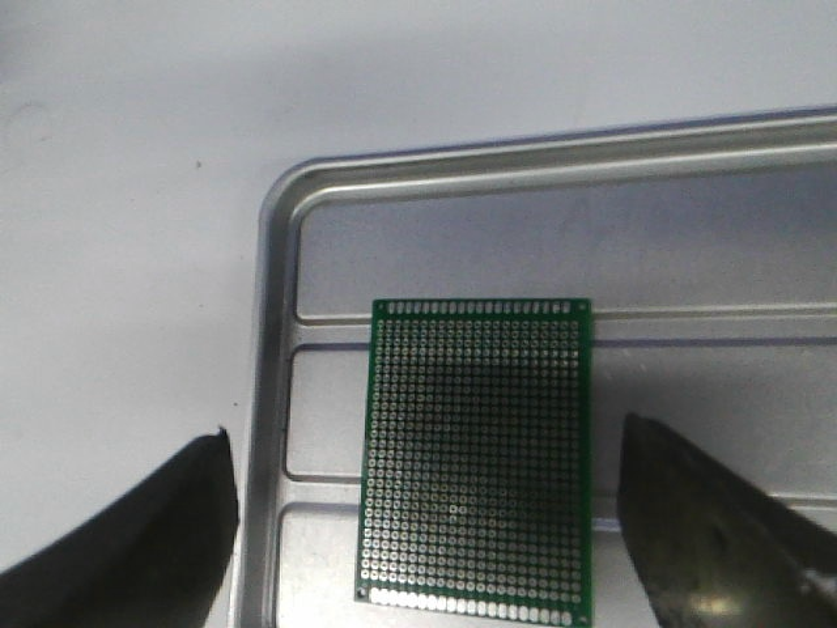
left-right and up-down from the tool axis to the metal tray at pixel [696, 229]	Right 0.071 metres, then up 0.028 metres
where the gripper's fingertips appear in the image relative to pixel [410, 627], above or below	Above
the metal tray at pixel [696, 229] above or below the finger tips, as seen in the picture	Above
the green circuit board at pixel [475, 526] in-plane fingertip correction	Right 0.013 metres, then down 0.044 metres
